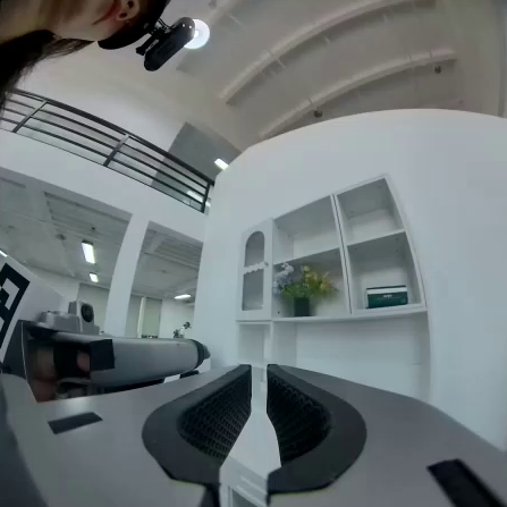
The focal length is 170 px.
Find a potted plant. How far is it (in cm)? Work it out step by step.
Position in the image: (305, 286)
Edges: (282, 264), (314, 298)
Apparent span = √((314 − 282)² + (298 − 264)²) = 47 px
Real span ≈ 26.6 cm
Distance = focal length × real span / apparent span = 170 × 26.6 / 47 = 96.2 cm
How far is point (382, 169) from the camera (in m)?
0.884
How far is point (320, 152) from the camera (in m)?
1.292
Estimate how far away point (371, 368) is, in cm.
73.0
